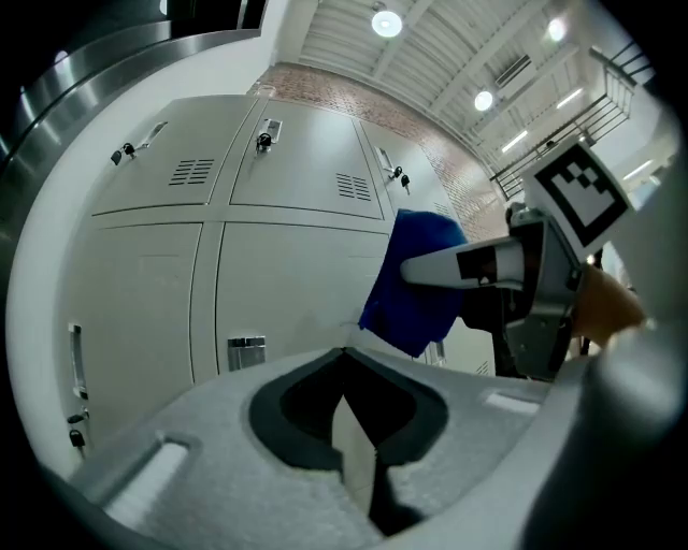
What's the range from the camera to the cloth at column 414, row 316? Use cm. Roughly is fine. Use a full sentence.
Looking through the camera, the cloth at column 414, row 316 is about 15 cm away.
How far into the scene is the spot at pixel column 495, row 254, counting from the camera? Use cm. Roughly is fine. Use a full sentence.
Judging by eye, the spot at pixel column 495, row 254 is 9 cm from the camera.
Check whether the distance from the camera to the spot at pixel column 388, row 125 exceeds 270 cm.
nope
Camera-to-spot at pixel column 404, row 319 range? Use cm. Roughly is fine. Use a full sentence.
Seen from the camera, the spot at pixel column 404, row 319 lies at a depth of 15 cm.
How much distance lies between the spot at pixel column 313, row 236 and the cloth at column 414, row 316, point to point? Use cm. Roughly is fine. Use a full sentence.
The distance from the spot at pixel column 313, row 236 to the cloth at column 414, row 316 is 17 cm.
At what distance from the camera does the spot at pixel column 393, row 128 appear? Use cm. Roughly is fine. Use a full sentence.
The spot at pixel column 393, row 128 lies at roughly 154 cm from the camera.
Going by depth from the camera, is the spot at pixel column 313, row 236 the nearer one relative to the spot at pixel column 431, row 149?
yep
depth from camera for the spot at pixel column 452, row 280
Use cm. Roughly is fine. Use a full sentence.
The scene depth at the spot at pixel column 452, row 280 is 11 cm.
